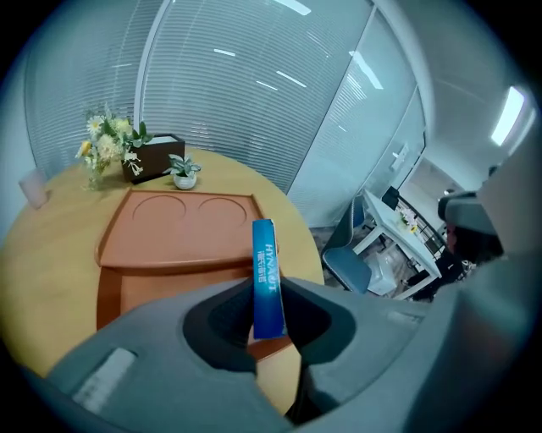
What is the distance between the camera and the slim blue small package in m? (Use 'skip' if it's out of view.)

0.098 m.

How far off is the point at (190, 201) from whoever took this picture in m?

0.203 m.

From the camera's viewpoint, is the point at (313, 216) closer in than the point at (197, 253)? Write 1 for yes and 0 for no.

0

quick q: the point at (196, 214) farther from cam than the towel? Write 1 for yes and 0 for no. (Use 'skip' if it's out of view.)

skip

